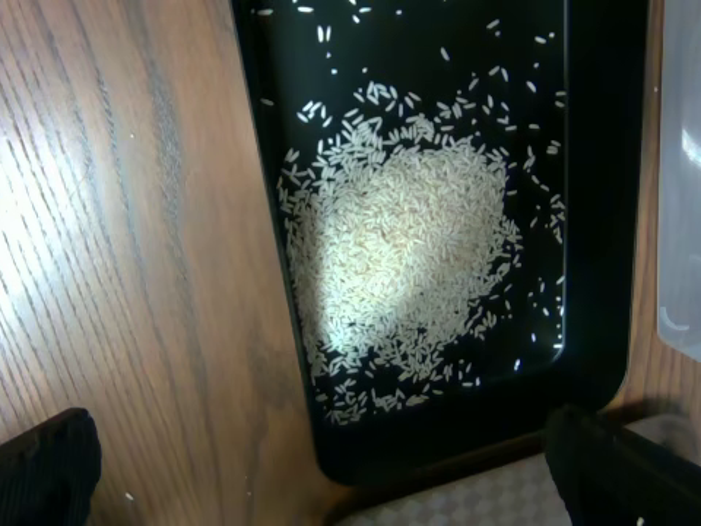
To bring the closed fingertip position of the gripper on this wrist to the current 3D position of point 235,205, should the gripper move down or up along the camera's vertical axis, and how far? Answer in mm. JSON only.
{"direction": "up", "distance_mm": 63}

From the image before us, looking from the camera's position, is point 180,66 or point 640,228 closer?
point 180,66

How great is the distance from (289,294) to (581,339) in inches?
7.46

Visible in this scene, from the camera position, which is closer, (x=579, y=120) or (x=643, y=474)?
(x=643, y=474)

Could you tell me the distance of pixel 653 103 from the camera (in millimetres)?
287

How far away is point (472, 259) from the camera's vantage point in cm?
27.8

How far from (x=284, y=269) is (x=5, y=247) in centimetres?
13.1

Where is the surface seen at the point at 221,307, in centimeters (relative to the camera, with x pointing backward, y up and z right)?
(-24.6, -2.3, -6.8)

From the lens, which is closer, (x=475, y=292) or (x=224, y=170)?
(x=224, y=170)

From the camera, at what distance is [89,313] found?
22.7 cm

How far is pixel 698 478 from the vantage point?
0.215 feet

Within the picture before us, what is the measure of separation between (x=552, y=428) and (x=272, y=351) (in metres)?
0.188

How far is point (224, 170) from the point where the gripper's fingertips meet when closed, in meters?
0.164

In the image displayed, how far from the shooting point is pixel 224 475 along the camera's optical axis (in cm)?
27.5

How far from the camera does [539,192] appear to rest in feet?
0.915

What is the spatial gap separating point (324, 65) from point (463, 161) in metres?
0.090

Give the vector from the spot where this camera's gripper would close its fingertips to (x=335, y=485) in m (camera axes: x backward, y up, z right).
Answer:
(-0.205, -0.107, -0.003)

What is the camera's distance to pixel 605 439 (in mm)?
77

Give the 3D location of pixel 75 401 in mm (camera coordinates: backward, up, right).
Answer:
(-237, -72, -144)

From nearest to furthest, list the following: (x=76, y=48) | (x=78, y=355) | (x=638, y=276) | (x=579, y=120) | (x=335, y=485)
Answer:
(x=76, y=48), (x=78, y=355), (x=579, y=120), (x=335, y=485), (x=638, y=276)

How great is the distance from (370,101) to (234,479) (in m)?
0.227

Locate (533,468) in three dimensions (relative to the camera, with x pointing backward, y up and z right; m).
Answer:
(-0.339, -0.144, 0.128)

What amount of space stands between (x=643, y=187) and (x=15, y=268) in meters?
0.352

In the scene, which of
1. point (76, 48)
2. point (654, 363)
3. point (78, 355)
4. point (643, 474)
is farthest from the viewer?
point (654, 363)

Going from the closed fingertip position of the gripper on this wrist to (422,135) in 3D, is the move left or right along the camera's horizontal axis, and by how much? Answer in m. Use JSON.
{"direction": "right", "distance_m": 0.044}

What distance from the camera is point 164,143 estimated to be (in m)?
0.216

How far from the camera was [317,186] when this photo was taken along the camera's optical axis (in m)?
0.240
